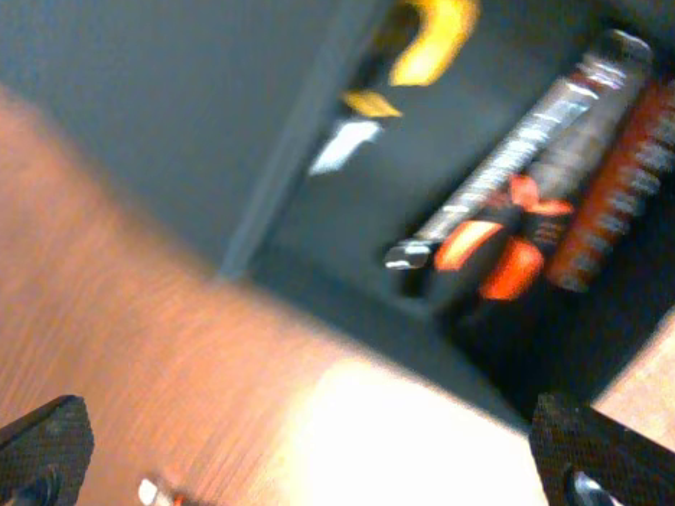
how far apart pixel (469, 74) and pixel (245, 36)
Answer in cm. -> The estimated distance from pixel (245, 36) to pixel (469, 74) is 12.5 centimetres.
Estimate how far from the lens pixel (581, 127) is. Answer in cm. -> The camera is separated from pixel (581, 127) by 25.8 centimetres.
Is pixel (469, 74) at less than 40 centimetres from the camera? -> yes
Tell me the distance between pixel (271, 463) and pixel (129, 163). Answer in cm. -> The distance from pixel (271, 463) to pixel (129, 163) is 24.6 centimetres.
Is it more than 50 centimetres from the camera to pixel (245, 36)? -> no
